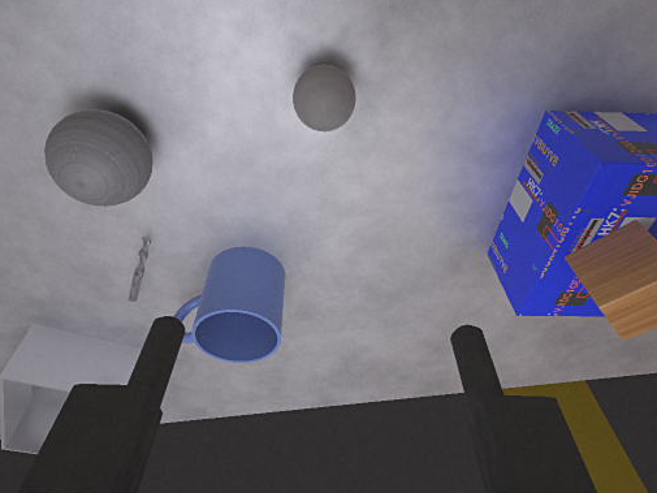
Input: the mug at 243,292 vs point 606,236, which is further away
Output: mug at 243,292
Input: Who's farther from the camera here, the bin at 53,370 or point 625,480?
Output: point 625,480
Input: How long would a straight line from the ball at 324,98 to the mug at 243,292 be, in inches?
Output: 6.9
